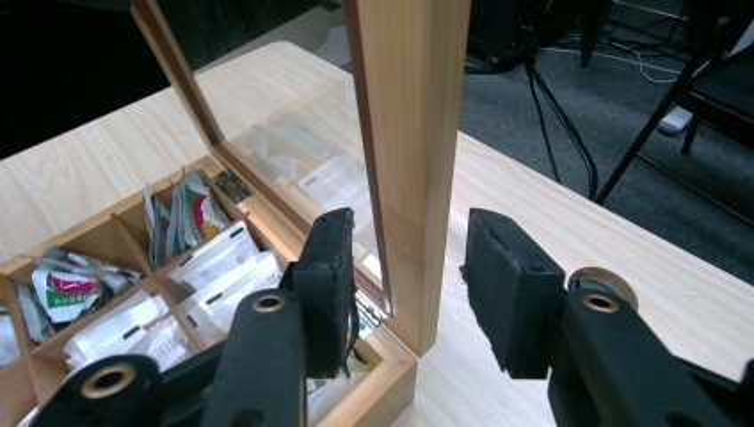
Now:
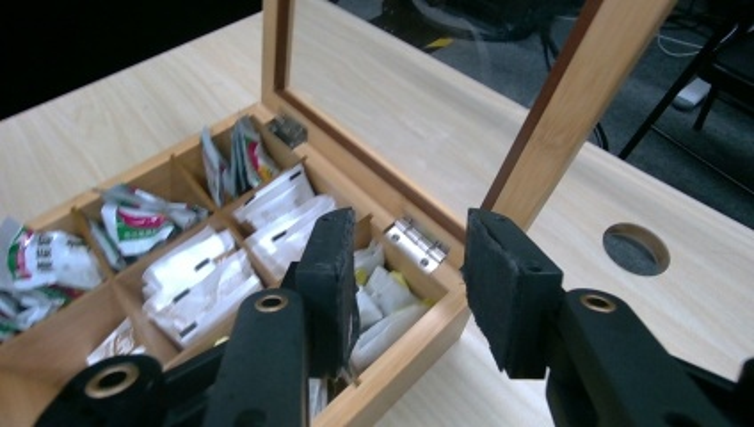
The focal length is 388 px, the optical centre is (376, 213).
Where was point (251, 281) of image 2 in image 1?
[179, 350]
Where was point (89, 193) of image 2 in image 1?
[19, 258]
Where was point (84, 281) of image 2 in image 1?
[1, 356]
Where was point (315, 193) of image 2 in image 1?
[260, 249]
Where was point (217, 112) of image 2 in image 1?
[180, 162]
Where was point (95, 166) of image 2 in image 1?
[51, 220]
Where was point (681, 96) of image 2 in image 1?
[666, 122]
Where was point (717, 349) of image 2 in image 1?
hidden
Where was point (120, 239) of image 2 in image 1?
[49, 305]
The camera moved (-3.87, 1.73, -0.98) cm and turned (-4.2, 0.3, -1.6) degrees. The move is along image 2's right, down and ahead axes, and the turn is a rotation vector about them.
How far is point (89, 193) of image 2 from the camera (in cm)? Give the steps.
Same point in image 1: (19, 258)
Lens distortion: small
With the camera's turn undone = (19, 258) rotated by (4.2, -0.3, 1.6) degrees = (16, 220)
Disparity in x = 16 - 89 = -73 px
Pixels from centre = 16 - 376 = -360 px
Depth = (focal length * move right - pixels from centre * move ahead) / disparity = (388 * (-3.87) - (-360) * (-0.98)) / (-73) = (-1501.56 - 352.8) / (-73) = -1854.36 / (-73) = 25.4 cm
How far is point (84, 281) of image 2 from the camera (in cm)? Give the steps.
Same point in image 1: (1, 356)
Lens distortion: small
With the camera's turn undone = (1, 356) rotated by (4.2, -0.3, 1.6) degrees = (2, 315)
Disparity in x = 2 - 84 = -82 px
Pixels from centre = 2 - 376 = -374 px
Depth = (focal length * move right - pixels from centre * move ahead) / disparity = (388 * (-3.87) - (-374) * (-0.98)) / (-82) = (-1501.56 - 366.52) / (-82) = -1868.08 / (-82) = 22.8 cm
